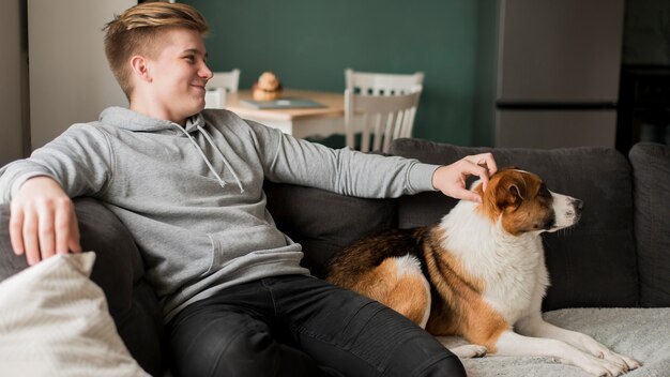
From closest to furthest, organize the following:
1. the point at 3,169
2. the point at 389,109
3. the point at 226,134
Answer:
the point at 3,169, the point at 226,134, the point at 389,109

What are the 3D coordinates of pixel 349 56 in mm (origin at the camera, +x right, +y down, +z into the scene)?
(89, -813, 5059)

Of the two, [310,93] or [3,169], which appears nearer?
[3,169]

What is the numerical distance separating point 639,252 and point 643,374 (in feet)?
2.10

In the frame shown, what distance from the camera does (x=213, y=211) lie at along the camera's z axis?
195 cm

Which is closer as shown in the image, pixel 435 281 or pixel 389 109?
pixel 435 281

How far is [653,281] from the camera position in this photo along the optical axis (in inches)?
93.7

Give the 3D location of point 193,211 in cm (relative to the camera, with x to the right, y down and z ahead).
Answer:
(-33, 5, 192)

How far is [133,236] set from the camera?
1.87 m

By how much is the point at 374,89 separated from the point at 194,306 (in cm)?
306

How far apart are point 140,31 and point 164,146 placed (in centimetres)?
30

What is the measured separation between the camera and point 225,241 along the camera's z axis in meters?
1.92

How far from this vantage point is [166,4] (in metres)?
2.03

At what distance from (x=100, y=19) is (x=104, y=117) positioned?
1.18 meters

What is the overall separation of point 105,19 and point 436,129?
8.66ft

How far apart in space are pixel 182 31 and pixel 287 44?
2958mm

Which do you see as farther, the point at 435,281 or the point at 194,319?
the point at 435,281

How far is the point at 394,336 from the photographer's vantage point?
1781 millimetres

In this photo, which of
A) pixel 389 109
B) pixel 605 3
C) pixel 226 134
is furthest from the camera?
pixel 605 3

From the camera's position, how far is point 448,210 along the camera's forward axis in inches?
92.0

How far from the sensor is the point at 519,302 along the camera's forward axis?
2.12 m

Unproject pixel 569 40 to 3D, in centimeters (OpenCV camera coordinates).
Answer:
(129, -81, 450)

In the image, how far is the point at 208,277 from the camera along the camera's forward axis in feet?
6.21
